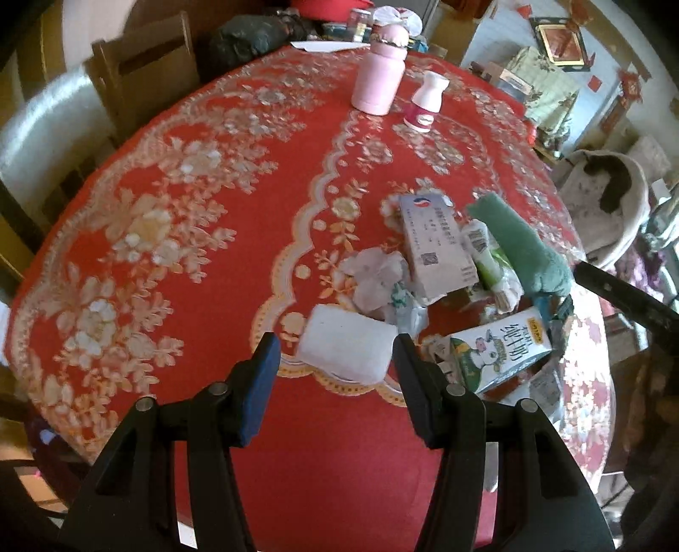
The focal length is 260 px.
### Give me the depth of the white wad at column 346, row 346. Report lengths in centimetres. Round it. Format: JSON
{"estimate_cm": 16}

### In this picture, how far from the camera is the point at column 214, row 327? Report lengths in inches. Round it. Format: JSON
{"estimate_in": 7}

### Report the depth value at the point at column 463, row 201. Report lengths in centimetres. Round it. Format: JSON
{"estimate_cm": 31}

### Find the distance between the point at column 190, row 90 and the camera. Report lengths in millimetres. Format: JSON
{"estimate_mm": 623}

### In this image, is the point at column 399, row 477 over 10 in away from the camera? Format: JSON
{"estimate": false}

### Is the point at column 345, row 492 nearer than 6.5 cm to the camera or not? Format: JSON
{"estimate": false}

